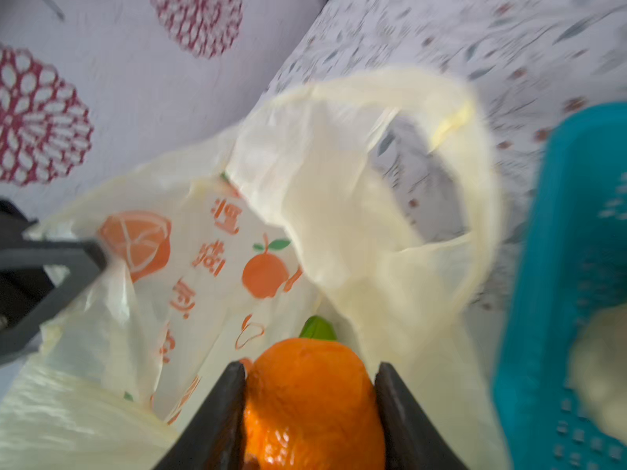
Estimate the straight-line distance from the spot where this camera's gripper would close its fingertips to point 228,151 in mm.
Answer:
132

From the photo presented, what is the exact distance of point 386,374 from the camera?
86mm

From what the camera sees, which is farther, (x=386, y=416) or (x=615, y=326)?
(x=615, y=326)

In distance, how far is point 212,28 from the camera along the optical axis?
516 mm

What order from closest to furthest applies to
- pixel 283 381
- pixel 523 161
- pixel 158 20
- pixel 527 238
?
1. pixel 283 381
2. pixel 527 238
3. pixel 523 161
4. pixel 158 20

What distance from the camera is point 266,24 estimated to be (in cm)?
57.3

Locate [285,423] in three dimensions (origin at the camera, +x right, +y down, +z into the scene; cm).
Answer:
(-0.8, 4.7, 7.2)

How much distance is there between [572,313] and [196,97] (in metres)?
0.668

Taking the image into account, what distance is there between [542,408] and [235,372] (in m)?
0.248

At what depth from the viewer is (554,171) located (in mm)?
167

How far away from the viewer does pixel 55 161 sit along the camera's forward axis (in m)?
0.465

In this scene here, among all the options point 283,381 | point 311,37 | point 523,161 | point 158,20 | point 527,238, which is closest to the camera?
point 283,381

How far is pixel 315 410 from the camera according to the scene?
0.073 meters

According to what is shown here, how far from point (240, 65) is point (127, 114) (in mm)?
252

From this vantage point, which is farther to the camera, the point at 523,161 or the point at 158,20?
the point at 158,20

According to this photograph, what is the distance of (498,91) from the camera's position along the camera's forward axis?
0.309m

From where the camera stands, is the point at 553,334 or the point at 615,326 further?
the point at 553,334

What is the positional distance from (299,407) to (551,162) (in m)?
0.204

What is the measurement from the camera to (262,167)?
167 millimetres

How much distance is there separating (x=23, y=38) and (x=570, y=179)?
2.221 ft

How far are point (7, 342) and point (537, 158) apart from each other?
1.397 ft

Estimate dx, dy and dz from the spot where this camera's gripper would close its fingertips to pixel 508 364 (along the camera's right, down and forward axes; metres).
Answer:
(0.111, 0.020, 0.053)

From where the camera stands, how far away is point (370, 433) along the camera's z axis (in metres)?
0.075

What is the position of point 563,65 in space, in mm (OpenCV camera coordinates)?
(272, -174, 284)

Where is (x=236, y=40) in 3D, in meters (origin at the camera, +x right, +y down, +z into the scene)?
(-0.166, -0.391, 0.552)

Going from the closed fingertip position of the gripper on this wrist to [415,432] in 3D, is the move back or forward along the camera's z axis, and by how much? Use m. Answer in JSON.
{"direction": "back", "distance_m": 0.031}

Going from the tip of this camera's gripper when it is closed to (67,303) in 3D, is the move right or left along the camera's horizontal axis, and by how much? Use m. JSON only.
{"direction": "left", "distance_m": 0.126}
